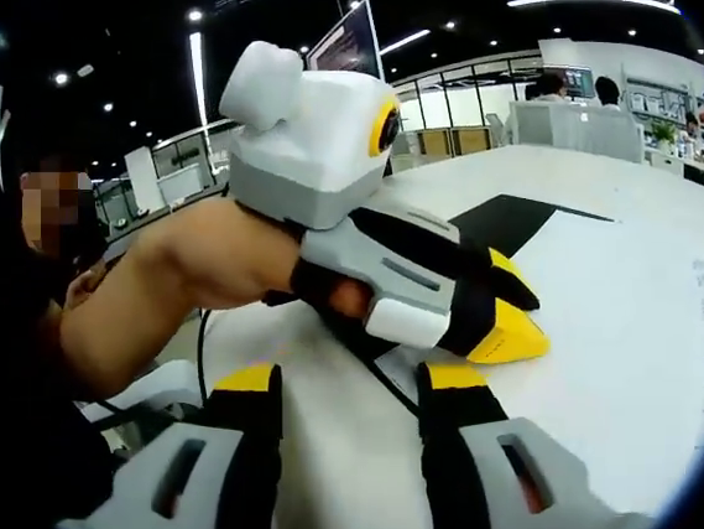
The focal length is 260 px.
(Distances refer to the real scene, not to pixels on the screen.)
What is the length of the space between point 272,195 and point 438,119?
6.144 meters

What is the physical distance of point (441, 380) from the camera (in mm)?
86

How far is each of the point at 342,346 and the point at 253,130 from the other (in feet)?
0.420

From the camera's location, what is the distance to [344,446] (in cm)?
9.5

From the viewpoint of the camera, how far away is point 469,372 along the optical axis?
92mm

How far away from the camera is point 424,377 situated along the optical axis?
0.315 feet

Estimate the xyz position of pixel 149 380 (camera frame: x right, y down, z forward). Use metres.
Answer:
(-0.259, 0.154, 0.233)

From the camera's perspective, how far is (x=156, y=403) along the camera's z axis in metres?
0.213

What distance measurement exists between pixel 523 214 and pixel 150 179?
21.242 feet

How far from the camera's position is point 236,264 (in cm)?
10.4

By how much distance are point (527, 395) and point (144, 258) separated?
202 mm

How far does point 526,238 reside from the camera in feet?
0.701

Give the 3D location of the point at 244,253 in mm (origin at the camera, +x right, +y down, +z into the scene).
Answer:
(-45, -4, 103)

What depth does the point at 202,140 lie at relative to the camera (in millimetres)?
4701

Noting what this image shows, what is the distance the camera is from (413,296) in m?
0.094

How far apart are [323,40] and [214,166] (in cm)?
567.5

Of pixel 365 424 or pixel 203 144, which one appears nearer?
pixel 365 424

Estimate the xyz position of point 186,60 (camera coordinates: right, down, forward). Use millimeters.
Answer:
(-2397, -2913, 2268)

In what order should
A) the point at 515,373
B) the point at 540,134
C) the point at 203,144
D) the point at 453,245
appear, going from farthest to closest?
the point at 203,144
the point at 540,134
the point at 453,245
the point at 515,373

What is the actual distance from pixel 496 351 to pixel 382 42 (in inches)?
207.54

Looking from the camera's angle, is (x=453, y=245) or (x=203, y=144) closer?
(x=453, y=245)

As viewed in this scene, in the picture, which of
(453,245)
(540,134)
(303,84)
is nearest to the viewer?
(303,84)

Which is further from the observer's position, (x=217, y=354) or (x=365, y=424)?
(x=217, y=354)
